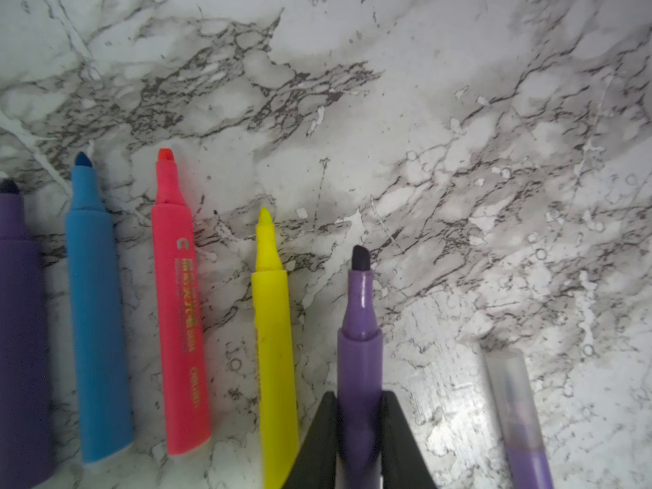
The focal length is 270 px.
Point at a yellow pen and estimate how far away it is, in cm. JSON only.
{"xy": [269, 277], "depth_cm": 11.4}
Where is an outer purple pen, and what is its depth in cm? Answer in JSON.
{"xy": [514, 396], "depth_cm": 12.3}
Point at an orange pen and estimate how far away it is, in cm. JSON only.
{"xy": [188, 418], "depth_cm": 10.8}
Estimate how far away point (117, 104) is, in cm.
13.0
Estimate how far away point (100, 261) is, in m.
0.114
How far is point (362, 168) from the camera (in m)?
0.132
